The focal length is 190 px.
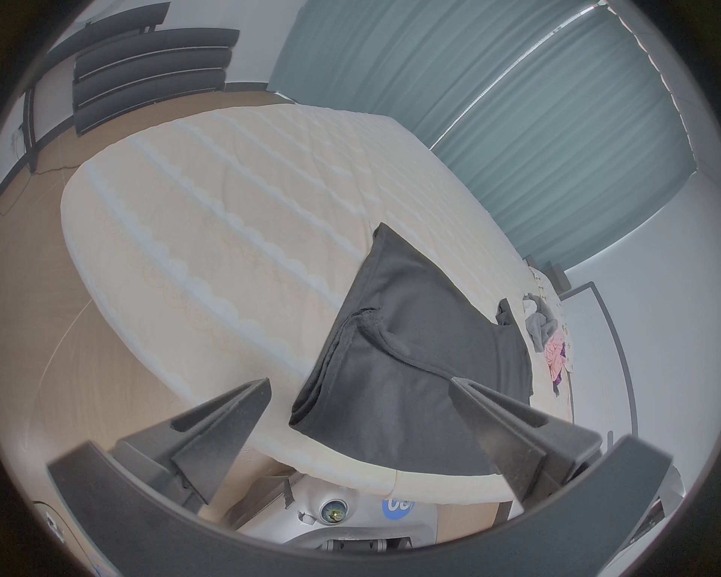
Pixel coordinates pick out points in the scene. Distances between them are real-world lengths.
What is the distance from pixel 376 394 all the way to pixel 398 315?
0.099 m

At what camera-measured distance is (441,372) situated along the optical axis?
0.764 feet

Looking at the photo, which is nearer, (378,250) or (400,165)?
(378,250)

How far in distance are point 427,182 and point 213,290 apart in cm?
67.4

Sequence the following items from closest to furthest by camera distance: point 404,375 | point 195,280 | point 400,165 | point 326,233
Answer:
point 195,280 < point 404,375 < point 326,233 < point 400,165

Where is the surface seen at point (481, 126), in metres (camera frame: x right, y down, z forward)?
(0.869, -1.162, 0.990)

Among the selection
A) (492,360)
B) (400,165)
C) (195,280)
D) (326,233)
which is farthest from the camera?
(400,165)

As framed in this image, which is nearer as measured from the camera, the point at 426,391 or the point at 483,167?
the point at 426,391

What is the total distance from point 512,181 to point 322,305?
69.89 inches

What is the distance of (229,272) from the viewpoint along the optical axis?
0.157 meters

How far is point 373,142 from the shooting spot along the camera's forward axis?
1.682 ft

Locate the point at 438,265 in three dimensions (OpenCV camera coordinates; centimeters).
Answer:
(15.2, -4.4, 35.9)

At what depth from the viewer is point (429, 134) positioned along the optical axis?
1.184 metres

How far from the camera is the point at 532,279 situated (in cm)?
113.2

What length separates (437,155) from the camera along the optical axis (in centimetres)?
126.8

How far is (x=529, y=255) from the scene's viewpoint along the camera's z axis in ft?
4.868

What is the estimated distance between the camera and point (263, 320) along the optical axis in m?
0.158

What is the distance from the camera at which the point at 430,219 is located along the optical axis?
1.443ft

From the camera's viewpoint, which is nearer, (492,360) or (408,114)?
(492,360)

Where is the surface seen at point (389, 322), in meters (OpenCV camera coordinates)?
(0.036, 0.040, 0.226)

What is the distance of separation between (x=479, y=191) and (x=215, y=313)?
180.1 cm

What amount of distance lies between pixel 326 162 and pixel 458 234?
40.0 centimetres

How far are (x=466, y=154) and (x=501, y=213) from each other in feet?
1.875
